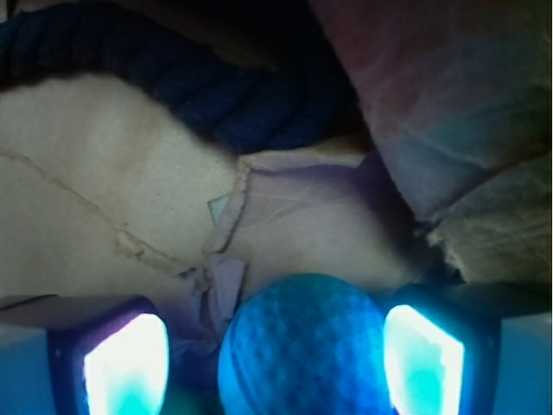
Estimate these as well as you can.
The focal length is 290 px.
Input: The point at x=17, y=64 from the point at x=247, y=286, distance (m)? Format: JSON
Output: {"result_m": 0.091}
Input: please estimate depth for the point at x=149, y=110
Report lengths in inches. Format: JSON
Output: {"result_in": 3.3}
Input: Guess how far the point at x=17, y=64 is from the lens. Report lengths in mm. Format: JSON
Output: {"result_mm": 72}
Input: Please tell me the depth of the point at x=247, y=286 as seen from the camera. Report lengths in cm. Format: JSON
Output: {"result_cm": 8.1}
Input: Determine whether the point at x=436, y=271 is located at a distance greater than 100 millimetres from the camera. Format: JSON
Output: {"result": false}
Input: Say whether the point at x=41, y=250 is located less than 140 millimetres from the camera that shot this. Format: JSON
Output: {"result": true}
